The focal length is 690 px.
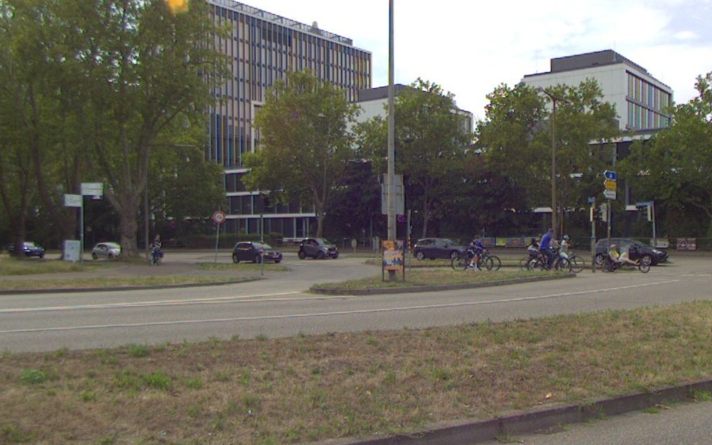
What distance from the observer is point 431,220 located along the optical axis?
63.5m

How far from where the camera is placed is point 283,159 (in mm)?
67290

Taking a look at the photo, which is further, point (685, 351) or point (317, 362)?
point (685, 351)

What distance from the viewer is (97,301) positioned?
15.6 m

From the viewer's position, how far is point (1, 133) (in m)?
57.5

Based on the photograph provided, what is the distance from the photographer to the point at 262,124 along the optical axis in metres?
64.7

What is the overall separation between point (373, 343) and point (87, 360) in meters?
3.00

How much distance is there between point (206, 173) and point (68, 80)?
36300 millimetres

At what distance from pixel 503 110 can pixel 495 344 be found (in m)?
49.5

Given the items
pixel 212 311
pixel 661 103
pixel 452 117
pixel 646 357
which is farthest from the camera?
pixel 452 117

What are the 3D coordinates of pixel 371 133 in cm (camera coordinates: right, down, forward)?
(142, -757, 6130)

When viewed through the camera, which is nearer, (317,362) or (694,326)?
(317,362)

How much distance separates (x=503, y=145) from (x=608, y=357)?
45.8 meters

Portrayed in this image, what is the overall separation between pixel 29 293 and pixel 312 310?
920 cm

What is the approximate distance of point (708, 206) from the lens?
49.0m

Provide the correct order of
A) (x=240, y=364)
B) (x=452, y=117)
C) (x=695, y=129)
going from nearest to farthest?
1. (x=240, y=364)
2. (x=695, y=129)
3. (x=452, y=117)

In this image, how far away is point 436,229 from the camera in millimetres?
63925

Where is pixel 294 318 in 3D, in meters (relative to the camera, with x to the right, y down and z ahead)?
(-1.03, 1.56, 11.75)

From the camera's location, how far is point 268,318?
11814 mm

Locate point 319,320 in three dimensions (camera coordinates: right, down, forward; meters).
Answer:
(-0.57, 1.55, 11.37)

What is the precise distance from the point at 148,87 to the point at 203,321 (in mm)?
39631

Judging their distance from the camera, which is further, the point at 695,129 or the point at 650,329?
the point at 695,129

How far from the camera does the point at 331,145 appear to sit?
7311 cm
